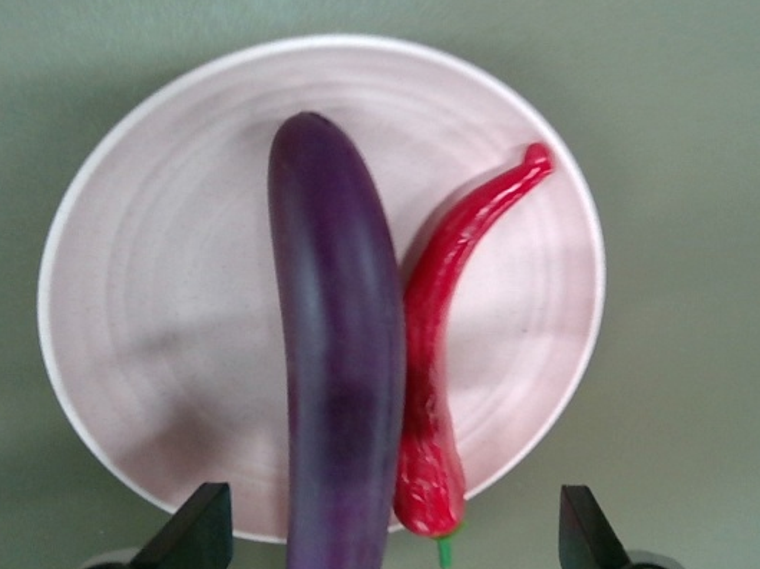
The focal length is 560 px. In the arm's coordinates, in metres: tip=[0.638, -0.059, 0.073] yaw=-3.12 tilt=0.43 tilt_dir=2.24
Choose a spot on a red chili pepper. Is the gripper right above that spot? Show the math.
Red chili pepper: at (430, 492)
Spot straight below the gripper: (388, 463)
Offset right in the picture: about 0.019 m
Offset up in the picture: about -0.040 m
Picture right, in the arm's axes = (cos(yaw), sin(yaw)) = (cos(-3.12), sin(-3.12)) = (-1.000, -0.022)
Picture up, in the arm's axes = (-sin(yaw), cos(yaw)) = (0.022, -1.000)
Move = offset right * picture right + offset up * picture up = 0.019 * (-1.000, -0.022) + (-0.040) * (0.022, -1.000) = (-0.020, 0.040) m
Target = tip + move = (0.638, -0.059) + (-0.020, 0.040) = (0.618, -0.019) m
Length of the move = sqrt((-0.020)^2 + 0.040^2) = 0.045 m
Lined up (within 0.02 m)? 0.045 >= 0.02, so no
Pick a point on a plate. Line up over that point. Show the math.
Plate: at (159, 323)
Spot straight below the gripper: (388, 463)
Offset right in the picture: about -0.069 m
Offset up in the picture: about 0.035 m
Picture right, in the arm's axes = (cos(yaw), sin(yaw)) = (cos(-3.12), sin(-3.12)) = (-1.000, -0.022)
Picture up, in the arm's axes = (-sin(yaw), cos(yaw)) = (0.022, -1.000)
Move = offset right * picture right + offset up * picture up = -0.069 * (-1.000, -0.022) + 0.035 * (0.022, -1.000) = (0.070, -0.033) m
Target = tip + move = (0.638, -0.059) + (0.070, -0.033) = (0.708, -0.092) m
Length of the move = sqrt(0.070^2 + (-0.033)^2) = 0.077 m
Lined up before the move (within 0.02 m)? 0.077 >= 0.02, so no
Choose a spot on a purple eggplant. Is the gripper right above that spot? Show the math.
Purple eggplant: at (340, 294)
Spot straight below the gripper: (388, 463)
Offset right in the picture: about -0.010 m
Offset up in the picture: about 0.059 m
Picture right, in the arm's axes = (cos(yaw), sin(yaw)) = (cos(-3.12), sin(-3.12)) = (-1.000, -0.022)
Picture up, in the arm's axes = (-sin(yaw), cos(yaw)) = (0.022, -1.000)
Move = offset right * picture right + offset up * picture up = -0.010 * (-1.000, -0.022) + 0.059 * (0.022, -1.000) = (0.011, -0.059) m
Target = tip + move = (0.638, -0.059) + (0.011, -0.059) = (0.649, -0.118) m
Length of the move = sqrt(0.011^2 + (-0.059)^2) = 0.060 m
Lined up (within 0.02 m)? 0.060 >= 0.02, so no
